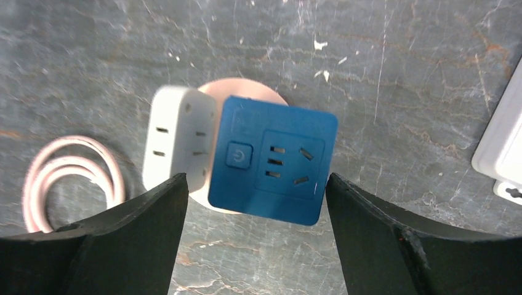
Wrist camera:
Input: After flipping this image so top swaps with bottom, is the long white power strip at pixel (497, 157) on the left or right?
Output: right
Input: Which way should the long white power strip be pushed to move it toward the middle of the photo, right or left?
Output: left
